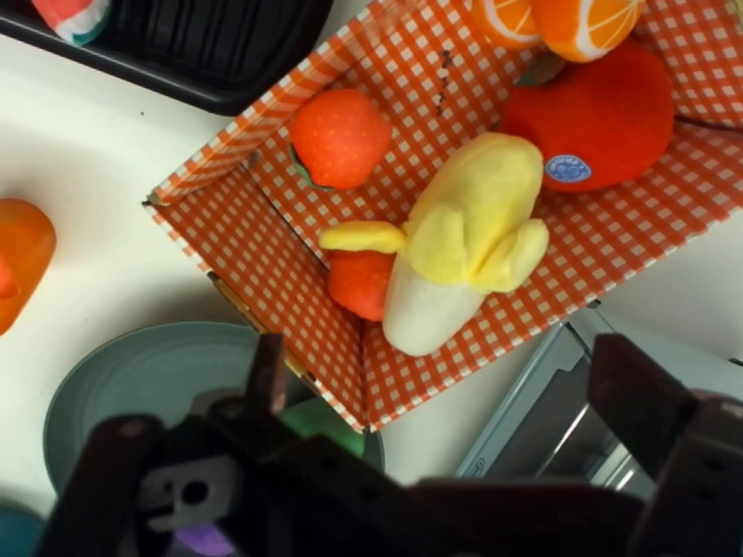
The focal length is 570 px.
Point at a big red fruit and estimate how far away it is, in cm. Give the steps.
Location: (589, 117)
Endpoints: (567, 64), (617, 183)
Apparent span = √((617 − 567)² + (183 − 64)²) = 129 px
Actual span ≈ 6.4 cm
Depth = focal length × actual span ÷ apparent span = 570 × 6.4 ÷ 129 = 28.3 cm
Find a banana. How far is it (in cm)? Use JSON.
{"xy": [461, 225], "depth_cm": 26.9}
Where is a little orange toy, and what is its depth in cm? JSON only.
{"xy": [360, 283], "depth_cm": 32.9}
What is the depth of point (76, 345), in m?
0.419
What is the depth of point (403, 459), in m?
0.458
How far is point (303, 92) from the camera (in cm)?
27.7
